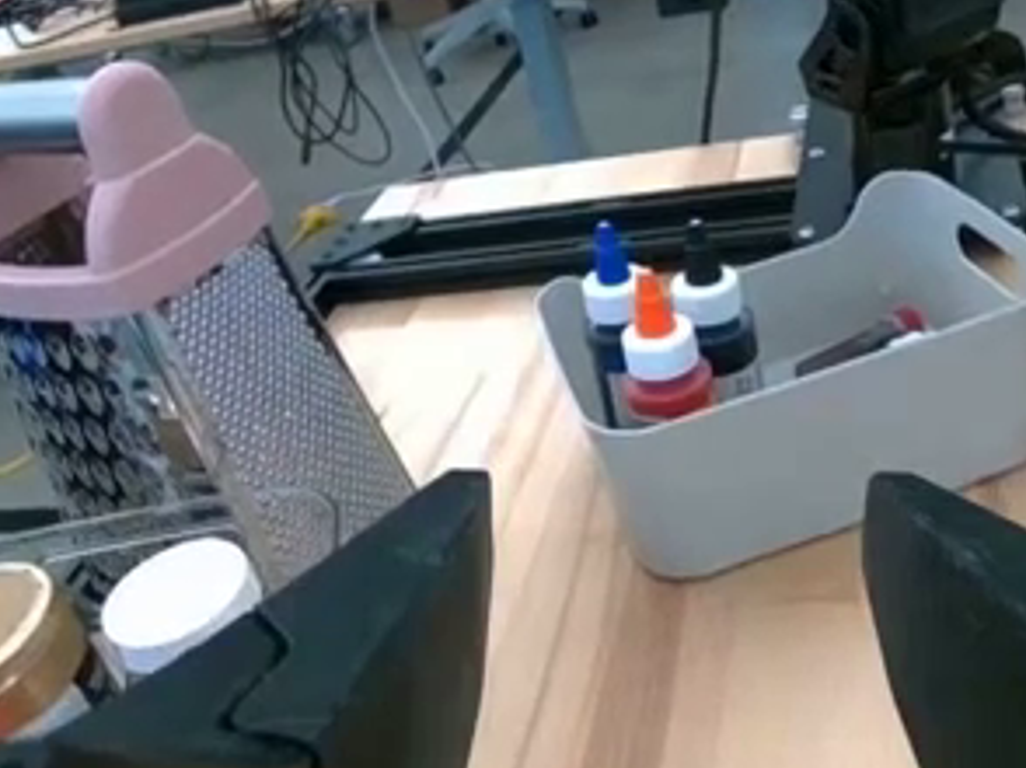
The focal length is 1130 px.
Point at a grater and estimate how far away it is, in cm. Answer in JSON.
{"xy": [172, 371], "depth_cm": 37.3}
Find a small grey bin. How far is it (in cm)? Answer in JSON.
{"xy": [738, 480], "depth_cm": 41.6}
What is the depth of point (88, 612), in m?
0.357
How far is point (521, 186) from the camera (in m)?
0.834
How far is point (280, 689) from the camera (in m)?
0.065
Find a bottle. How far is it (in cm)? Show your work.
Position in the image: (668, 375)
Edges: (654, 272), (672, 417)
Apparent size = √((672 − 654)² + (417 − 272)²) = 146 px
Physical size ≈ 5.4 cm
Depth = focal length × physical size ÷ apparent size = 1130 × 5.4 ÷ 146 = 41.8 cm
